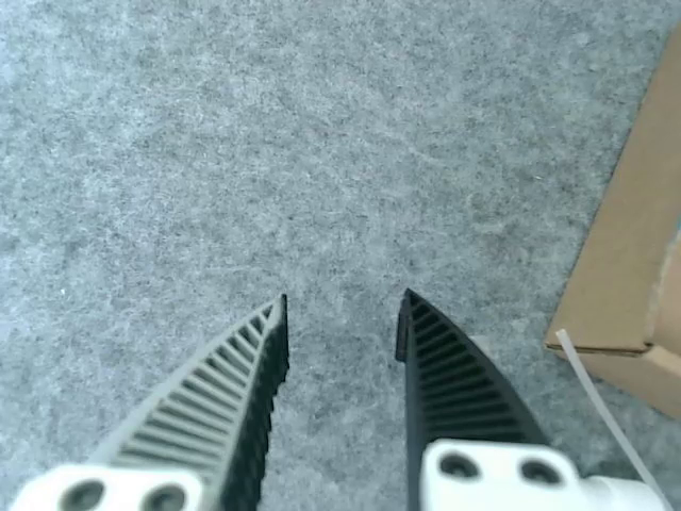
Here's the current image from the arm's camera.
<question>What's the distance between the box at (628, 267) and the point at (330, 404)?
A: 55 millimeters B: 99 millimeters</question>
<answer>B: 99 millimeters</answer>
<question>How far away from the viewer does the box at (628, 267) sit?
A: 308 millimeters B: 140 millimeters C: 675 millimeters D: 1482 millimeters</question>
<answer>B: 140 millimeters</answer>
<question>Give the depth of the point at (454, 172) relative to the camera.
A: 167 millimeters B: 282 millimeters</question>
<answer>A: 167 millimeters</answer>
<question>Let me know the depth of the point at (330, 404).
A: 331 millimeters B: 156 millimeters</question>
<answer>B: 156 millimeters</answer>
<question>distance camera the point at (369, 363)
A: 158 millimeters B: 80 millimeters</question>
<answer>A: 158 millimeters</answer>
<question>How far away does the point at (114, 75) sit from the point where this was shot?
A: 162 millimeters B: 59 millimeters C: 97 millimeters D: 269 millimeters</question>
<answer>A: 162 millimeters</answer>
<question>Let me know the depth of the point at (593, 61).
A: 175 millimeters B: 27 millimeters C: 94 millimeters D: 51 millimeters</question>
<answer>A: 175 millimeters</answer>
